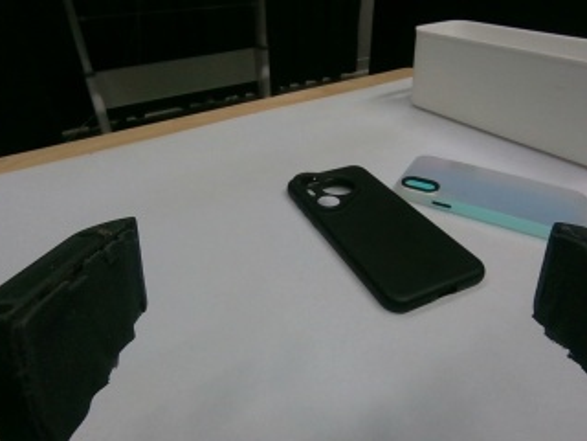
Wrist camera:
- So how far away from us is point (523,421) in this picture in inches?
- Approximately 7.1 inches.
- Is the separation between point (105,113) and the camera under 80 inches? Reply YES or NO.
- YES
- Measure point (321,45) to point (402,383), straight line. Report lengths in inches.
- Somewhere around 101.2 inches.
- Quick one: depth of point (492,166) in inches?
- 15.3 inches from the camera.
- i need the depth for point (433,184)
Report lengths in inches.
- Roughly 14.0 inches.
